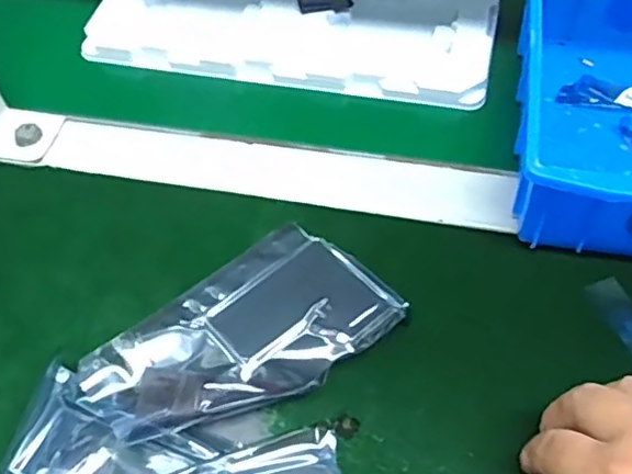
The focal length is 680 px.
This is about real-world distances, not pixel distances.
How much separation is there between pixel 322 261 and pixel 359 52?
0.172 m

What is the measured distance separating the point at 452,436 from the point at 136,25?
36.0 cm

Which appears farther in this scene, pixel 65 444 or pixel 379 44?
pixel 379 44

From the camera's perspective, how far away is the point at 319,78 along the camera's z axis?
447mm

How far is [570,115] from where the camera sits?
0.416m

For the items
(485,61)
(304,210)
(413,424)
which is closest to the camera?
(413,424)

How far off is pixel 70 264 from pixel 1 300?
0.038 m

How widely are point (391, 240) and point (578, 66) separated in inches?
7.39

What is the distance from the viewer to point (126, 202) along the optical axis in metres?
0.404

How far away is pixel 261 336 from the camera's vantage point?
33.9 centimetres

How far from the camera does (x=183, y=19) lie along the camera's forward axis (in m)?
0.501

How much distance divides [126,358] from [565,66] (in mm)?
328

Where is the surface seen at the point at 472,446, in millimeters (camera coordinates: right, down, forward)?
(69, 93, 298)

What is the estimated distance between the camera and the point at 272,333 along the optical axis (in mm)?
340

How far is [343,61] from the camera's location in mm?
454

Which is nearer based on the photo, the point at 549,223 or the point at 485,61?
the point at 549,223

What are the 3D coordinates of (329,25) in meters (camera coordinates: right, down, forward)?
(0.010, -0.150, 0.481)

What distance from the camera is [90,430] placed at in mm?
319

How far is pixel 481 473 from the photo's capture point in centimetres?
29.1

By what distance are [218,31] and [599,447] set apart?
37.7 centimetres

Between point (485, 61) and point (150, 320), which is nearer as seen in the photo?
point (150, 320)

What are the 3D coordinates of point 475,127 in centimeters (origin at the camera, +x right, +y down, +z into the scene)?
(10.5, -7.2, 44.5)

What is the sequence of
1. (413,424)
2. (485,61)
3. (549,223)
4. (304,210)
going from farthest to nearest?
(485,61)
(304,210)
(549,223)
(413,424)
